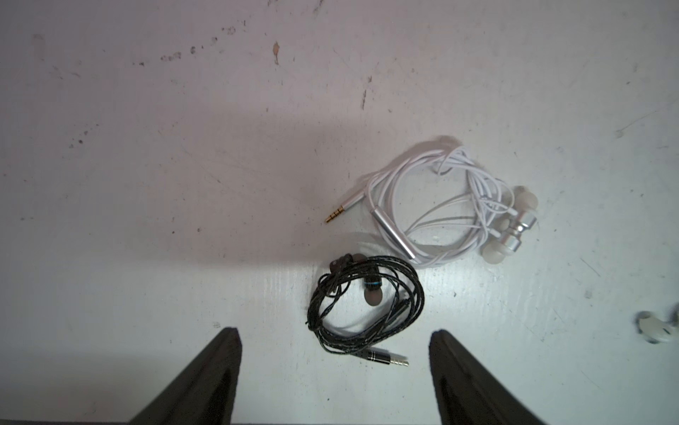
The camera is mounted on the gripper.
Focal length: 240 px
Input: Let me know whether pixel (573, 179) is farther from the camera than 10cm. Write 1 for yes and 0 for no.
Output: 1
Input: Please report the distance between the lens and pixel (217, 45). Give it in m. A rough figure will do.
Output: 0.13m
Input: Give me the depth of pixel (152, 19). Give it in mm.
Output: 131mm
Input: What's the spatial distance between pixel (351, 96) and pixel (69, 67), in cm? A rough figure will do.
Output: 16cm
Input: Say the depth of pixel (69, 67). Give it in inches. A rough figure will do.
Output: 5in
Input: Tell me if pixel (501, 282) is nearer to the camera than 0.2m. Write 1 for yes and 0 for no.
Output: 1
